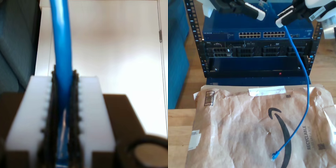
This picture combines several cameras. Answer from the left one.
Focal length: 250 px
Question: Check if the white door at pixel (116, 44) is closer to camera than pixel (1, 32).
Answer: no

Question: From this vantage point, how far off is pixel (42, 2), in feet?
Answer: 6.6 feet

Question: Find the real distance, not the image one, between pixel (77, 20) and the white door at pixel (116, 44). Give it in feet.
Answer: 1.2 feet

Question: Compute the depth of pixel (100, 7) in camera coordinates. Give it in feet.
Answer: 6.5 feet

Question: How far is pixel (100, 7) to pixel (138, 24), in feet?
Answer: 1.1 feet

